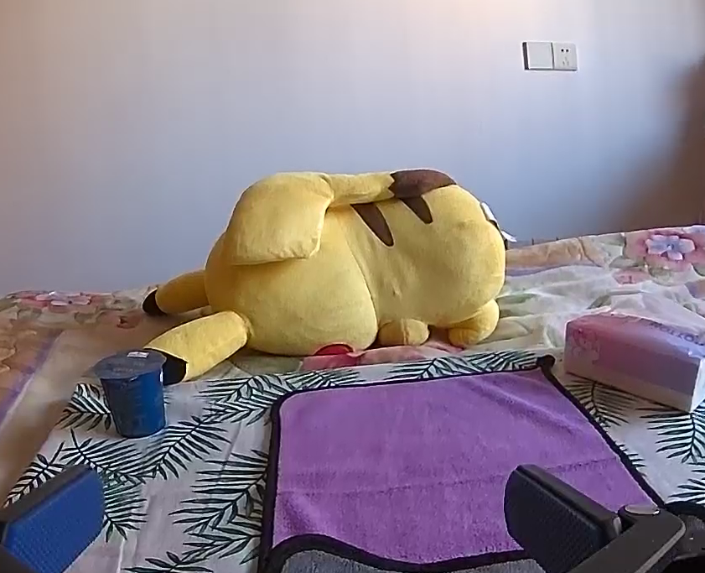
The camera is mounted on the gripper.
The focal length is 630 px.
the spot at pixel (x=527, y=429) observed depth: 51 cm
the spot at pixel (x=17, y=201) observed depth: 165 cm
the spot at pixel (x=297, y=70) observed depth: 163 cm
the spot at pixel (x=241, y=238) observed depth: 69 cm
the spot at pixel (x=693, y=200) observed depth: 181 cm
